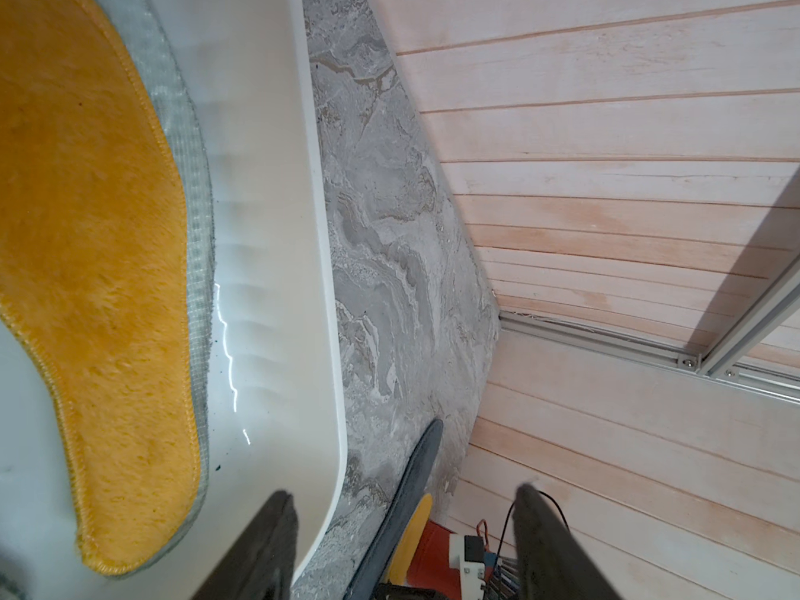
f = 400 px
<question>Horizontal and vertical move so the jaws point at the pale insole at pixel 195,174?</question>
<answer>Move 0.099 m left and 0.045 m up to align with the pale insole at pixel 195,174.</answer>
<question>Tell me the along-axis distance from the gripper's tips to the pale insole at pixel 195,174.</question>
<answer>About 0.125 m, forward only.</answer>
